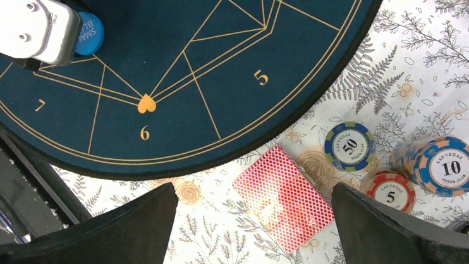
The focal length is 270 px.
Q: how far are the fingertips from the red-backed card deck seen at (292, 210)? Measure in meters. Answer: 0.134 m
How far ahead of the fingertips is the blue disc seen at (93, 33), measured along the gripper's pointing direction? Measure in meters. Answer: 0.230 m
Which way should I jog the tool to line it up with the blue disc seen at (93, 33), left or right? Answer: left
